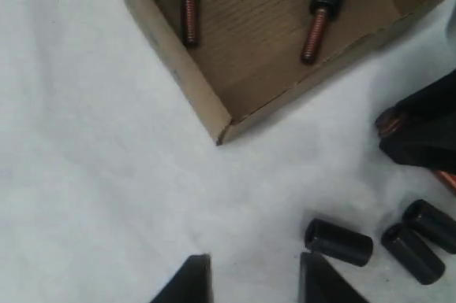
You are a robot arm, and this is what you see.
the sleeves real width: 1.7 cm
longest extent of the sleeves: 3.8 cm
